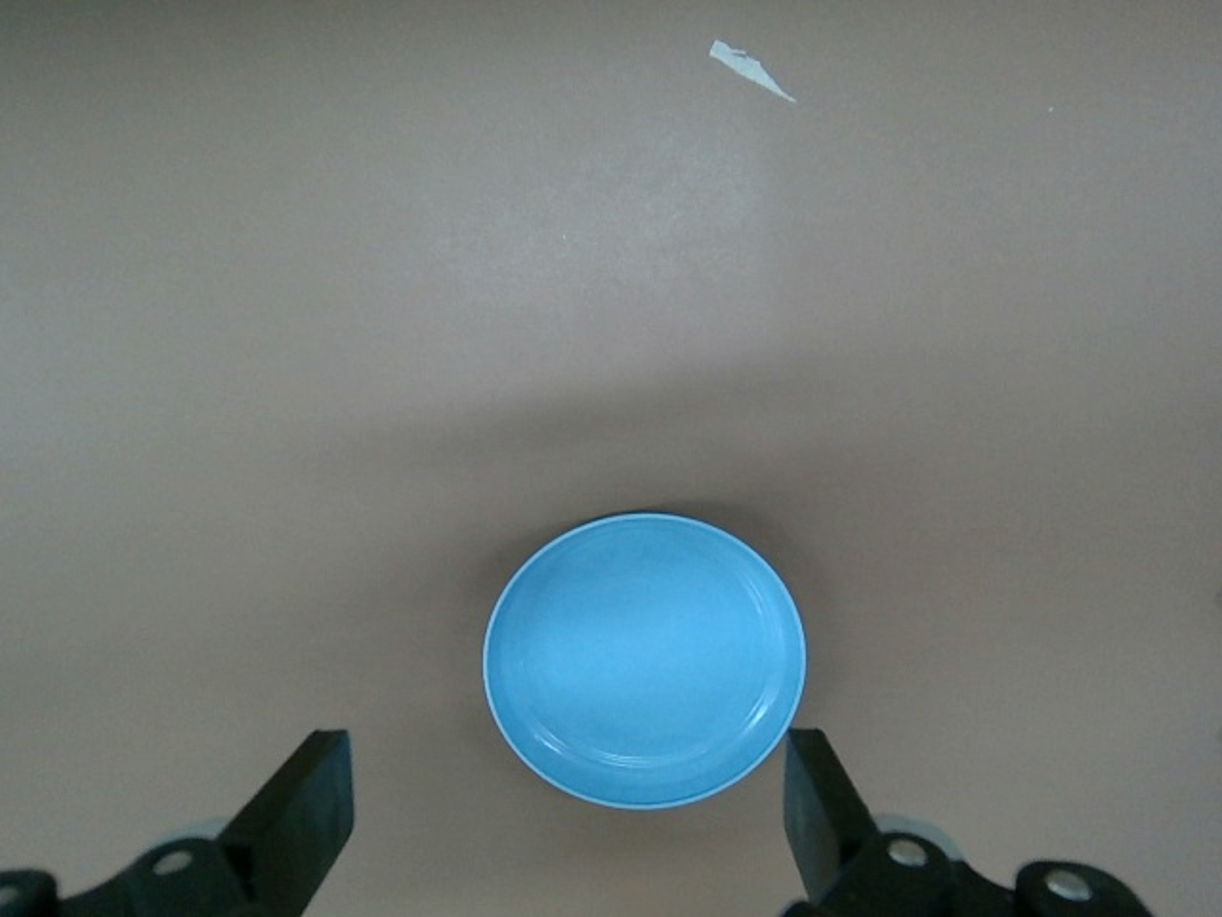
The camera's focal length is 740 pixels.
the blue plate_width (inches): 7.8
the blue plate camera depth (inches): 18.7
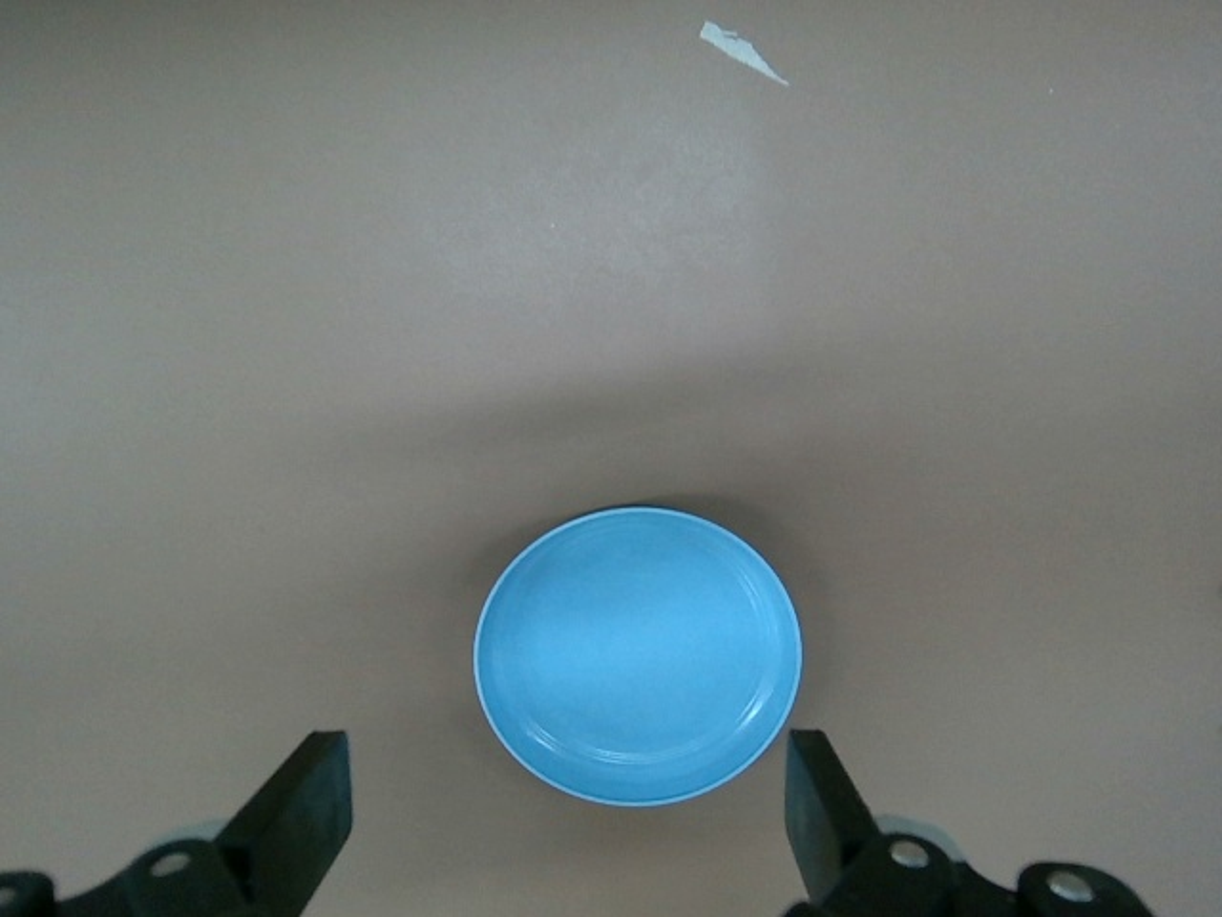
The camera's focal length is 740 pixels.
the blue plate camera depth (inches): 18.4
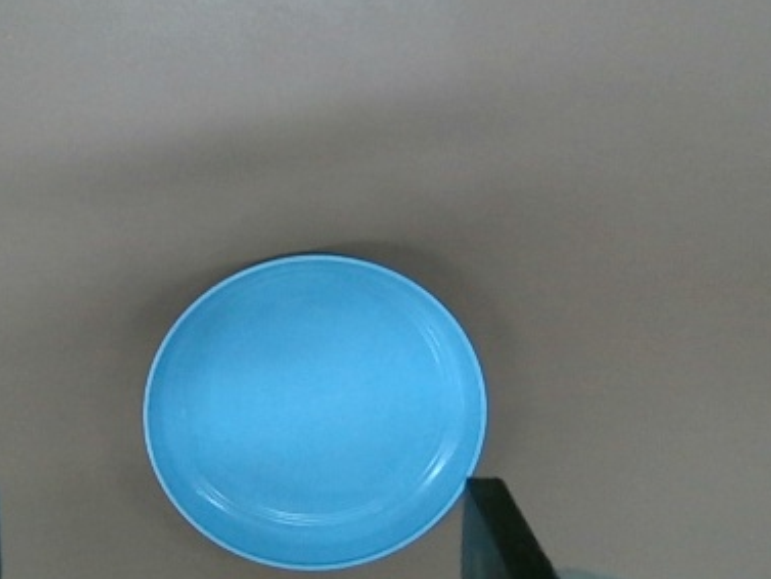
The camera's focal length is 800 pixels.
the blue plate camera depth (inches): 18.8
